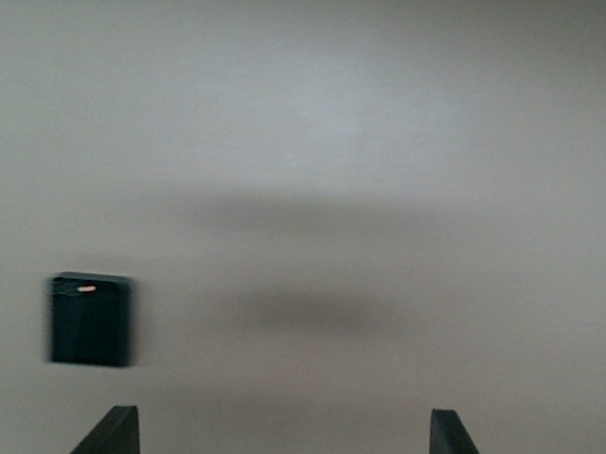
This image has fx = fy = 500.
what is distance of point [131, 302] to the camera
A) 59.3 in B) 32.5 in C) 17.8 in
C) 17.8 in
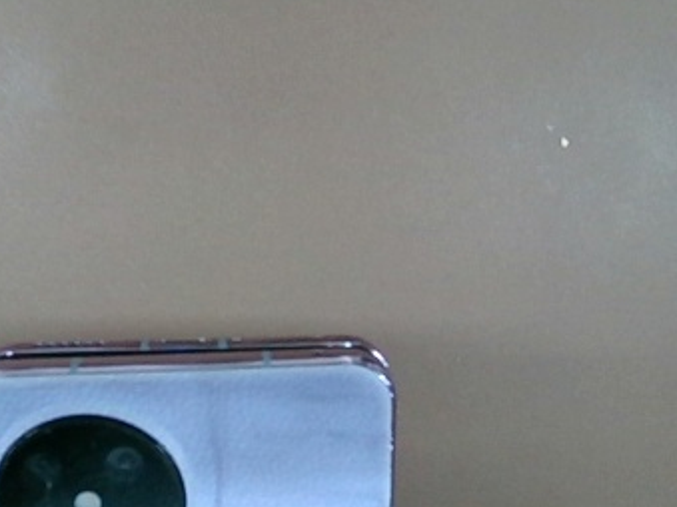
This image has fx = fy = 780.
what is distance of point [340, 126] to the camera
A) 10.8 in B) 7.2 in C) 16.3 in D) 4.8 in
A) 10.8 in
